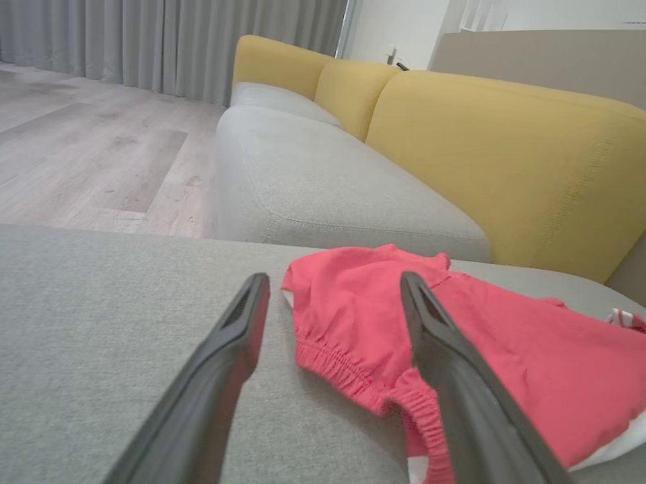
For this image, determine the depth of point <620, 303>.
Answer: The depth is 499 millimetres.
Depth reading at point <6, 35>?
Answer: Roughly 2672 millimetres.
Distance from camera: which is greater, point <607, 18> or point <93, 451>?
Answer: point <607, 18>
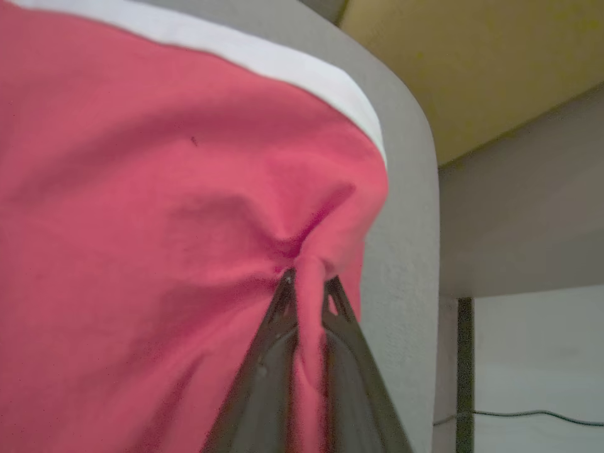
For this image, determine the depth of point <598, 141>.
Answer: The depth is 402 millimetres.
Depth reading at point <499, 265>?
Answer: Roughly 552 millimetres.
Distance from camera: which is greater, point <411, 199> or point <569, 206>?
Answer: point <569, 206>
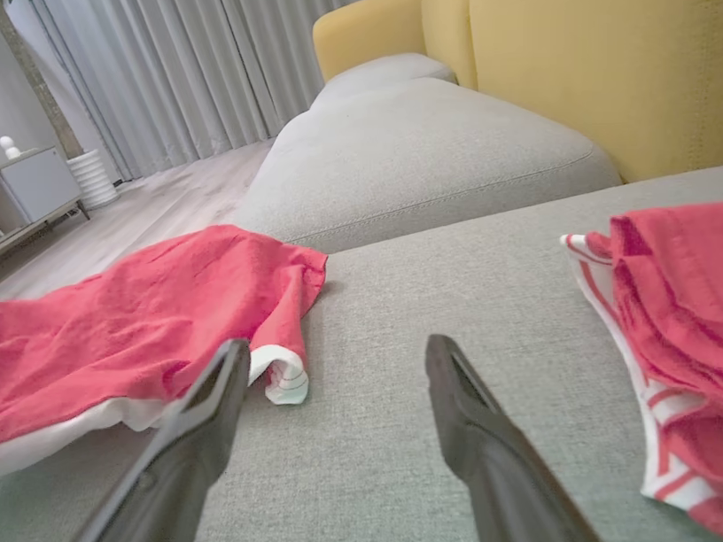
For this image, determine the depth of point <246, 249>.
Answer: The depth is 304 millimetres.
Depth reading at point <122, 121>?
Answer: Roughly 3566 millimetres.
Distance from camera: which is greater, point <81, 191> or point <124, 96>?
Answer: point <124, 96>
